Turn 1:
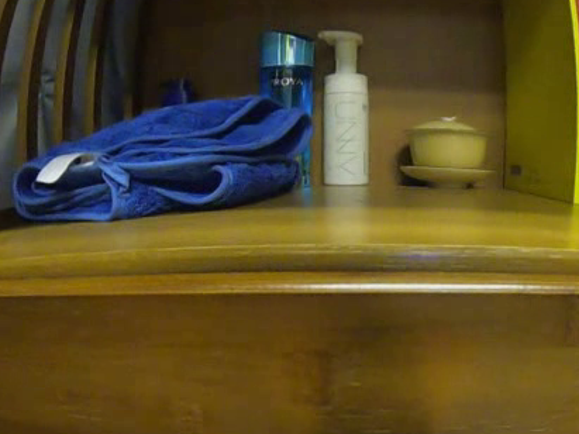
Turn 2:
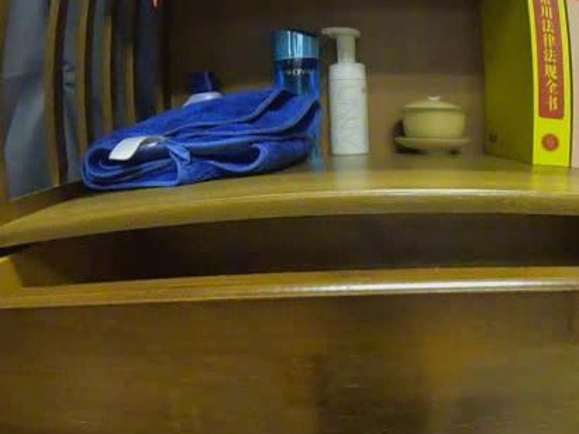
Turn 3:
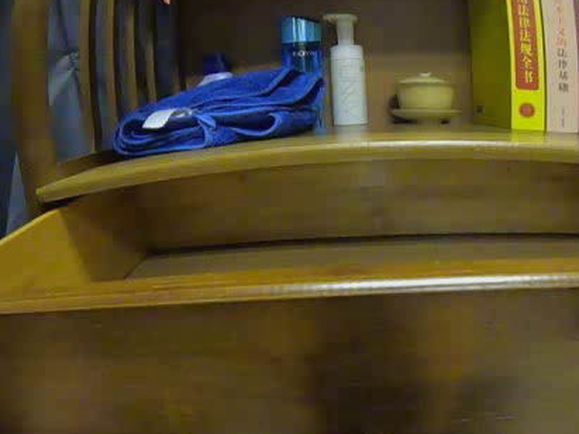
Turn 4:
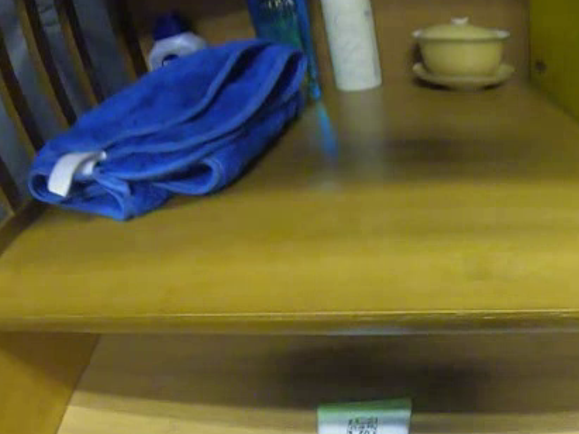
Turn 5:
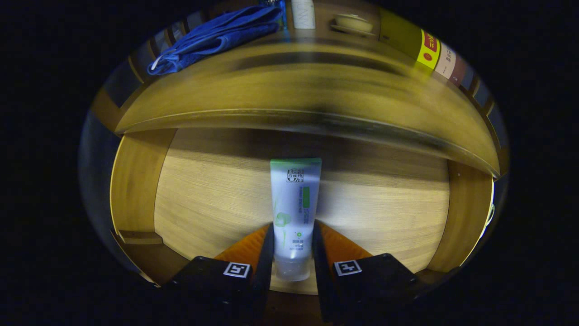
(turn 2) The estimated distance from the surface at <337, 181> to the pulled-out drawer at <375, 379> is 18.5 cm.
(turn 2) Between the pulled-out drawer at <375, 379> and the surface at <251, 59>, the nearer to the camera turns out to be the pulled-out drawer at <375, 379>.
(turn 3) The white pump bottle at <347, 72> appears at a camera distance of 59.0 cm.
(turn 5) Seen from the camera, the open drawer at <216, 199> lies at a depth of 19.1 cm.
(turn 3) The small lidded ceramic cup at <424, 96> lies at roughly 54.6 cm from the camera.
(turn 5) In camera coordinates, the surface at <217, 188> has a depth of 19.6 cm.
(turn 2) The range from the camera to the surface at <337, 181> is 28.6 cm.
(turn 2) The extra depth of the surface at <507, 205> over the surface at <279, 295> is 10.4 cm.
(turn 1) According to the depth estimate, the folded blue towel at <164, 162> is 24.7 cm from the camera.
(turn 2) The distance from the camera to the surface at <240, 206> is 24.5 cm.
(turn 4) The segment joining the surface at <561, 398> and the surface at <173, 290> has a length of 23.7 cm.
